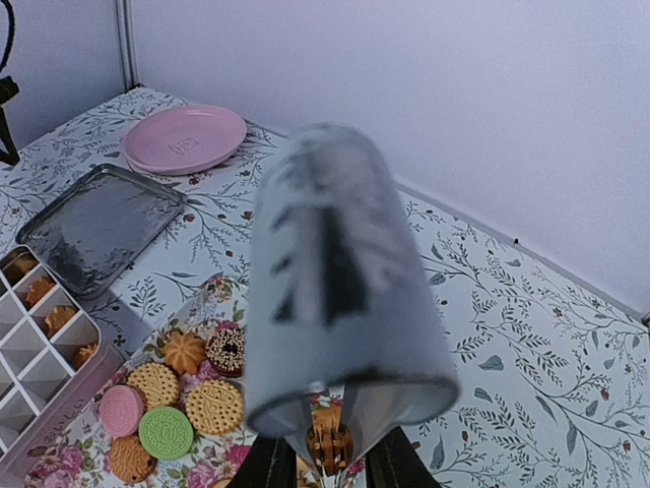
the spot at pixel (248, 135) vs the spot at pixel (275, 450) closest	the spot at pixel (275, 450)
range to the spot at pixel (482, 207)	47.5 centimetres
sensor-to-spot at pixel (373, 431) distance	7.3 centimetres
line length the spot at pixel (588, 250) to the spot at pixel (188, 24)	78.0 centimetres
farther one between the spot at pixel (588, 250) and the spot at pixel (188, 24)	the spot at pixel (188, 24)
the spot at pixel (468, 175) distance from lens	45.6 centimetres
